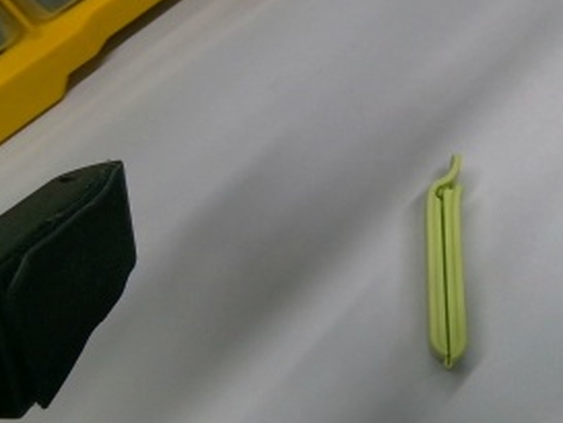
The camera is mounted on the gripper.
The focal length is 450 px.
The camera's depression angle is 64 deg.
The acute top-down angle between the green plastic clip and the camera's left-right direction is 82 deg.
